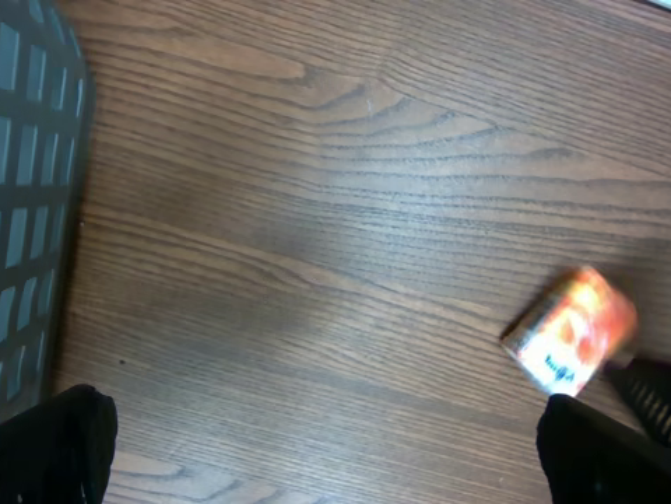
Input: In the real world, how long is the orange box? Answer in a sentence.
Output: The overall length of the orange box works out to 3.2 inches.
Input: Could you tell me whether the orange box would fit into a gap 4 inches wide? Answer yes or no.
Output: yes
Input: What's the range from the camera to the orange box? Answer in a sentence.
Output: The picture puts the orange box at a depth of 11.7 inches.
